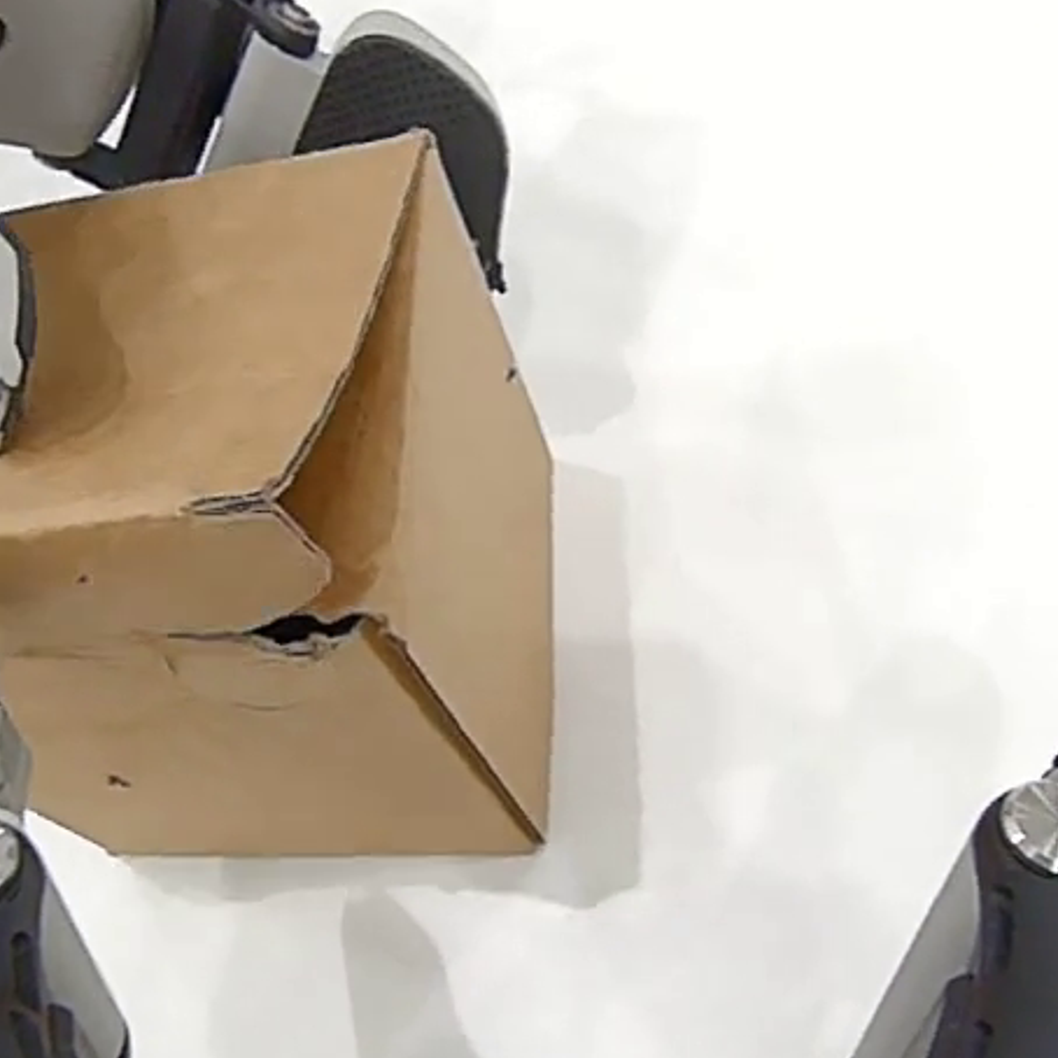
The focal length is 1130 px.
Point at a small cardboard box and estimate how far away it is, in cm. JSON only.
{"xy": [248, 562], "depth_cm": 11.6}
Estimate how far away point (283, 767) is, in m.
0.164
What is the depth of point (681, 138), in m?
0.269
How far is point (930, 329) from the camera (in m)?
0.221
